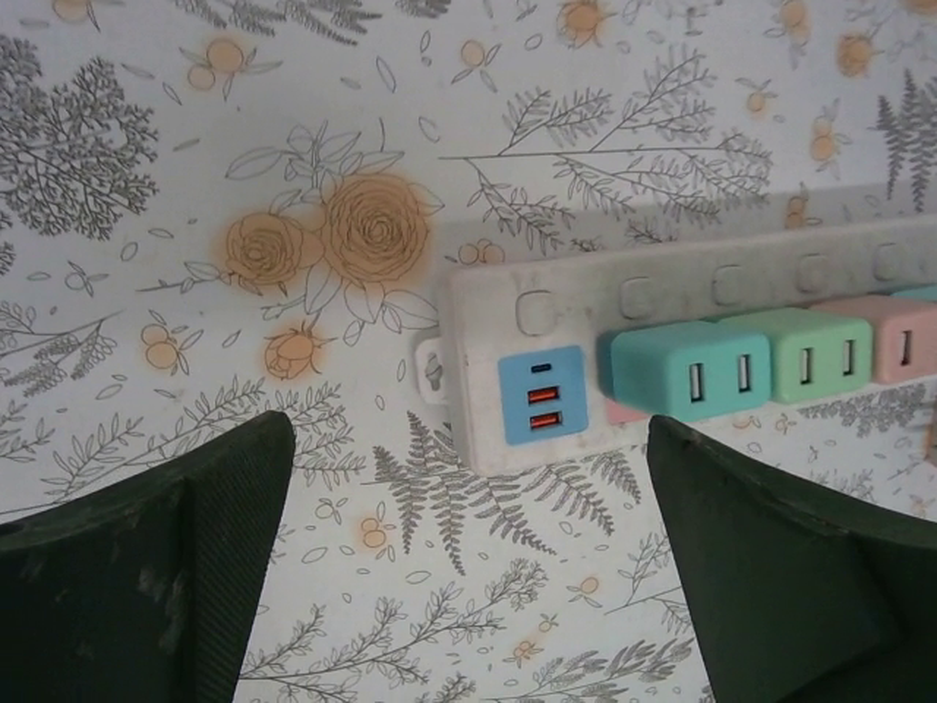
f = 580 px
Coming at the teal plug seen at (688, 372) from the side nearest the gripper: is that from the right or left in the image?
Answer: left
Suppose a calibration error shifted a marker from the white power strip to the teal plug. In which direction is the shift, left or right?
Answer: right
